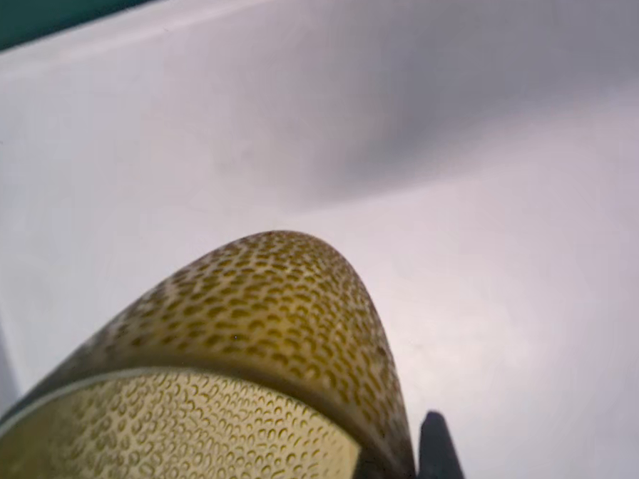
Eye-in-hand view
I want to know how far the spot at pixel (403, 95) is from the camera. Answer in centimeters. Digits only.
20.3
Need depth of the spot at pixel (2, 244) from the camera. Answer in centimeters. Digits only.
28.3
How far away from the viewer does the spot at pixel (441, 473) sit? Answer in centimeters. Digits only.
8.0
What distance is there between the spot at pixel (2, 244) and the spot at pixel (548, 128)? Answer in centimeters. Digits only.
28.2
